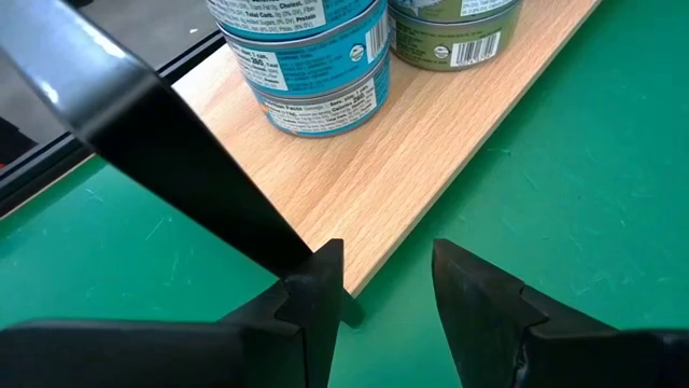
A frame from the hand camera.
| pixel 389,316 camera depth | 19.6 cm |
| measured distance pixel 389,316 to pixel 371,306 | 1.1 cm |
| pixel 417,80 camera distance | 21.8 cm |
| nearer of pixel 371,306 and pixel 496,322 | pixel 496,322 |
